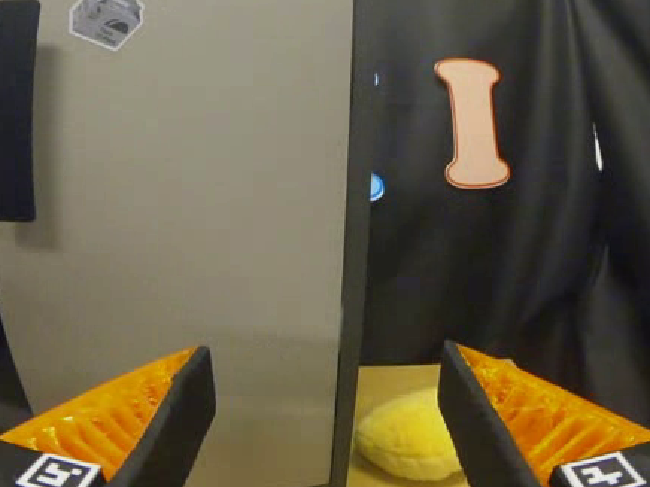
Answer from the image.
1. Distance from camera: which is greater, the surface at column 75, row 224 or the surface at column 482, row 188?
surface at column 482, row 188
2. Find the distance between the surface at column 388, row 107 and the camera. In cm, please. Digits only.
93.0
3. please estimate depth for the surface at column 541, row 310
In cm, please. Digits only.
100.3
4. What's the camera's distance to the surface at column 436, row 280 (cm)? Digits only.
100.3
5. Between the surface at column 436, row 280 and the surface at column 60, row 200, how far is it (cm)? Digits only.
86.1
